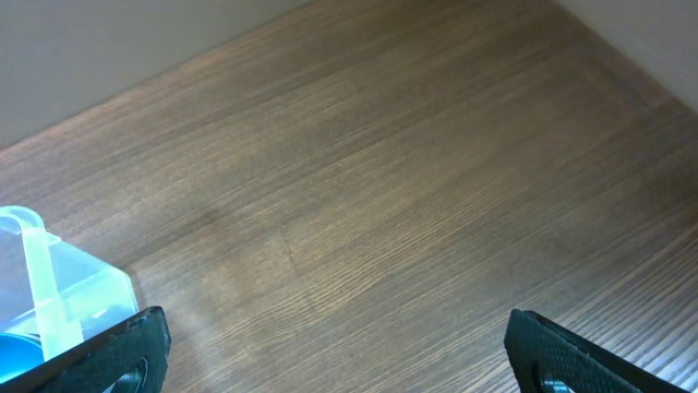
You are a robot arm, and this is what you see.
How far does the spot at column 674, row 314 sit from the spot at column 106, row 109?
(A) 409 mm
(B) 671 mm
(B)

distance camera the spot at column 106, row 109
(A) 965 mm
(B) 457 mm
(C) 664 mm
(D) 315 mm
(B)

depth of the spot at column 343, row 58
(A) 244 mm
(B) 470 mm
(B)

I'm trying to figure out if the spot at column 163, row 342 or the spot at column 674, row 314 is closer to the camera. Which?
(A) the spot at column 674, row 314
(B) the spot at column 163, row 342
(B)

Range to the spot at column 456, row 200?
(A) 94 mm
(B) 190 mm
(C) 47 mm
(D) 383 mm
(D)

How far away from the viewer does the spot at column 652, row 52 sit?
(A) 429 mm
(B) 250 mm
(A)

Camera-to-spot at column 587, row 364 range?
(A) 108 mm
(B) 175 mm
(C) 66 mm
(C)

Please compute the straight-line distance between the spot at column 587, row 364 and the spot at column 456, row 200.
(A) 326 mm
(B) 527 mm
(A)

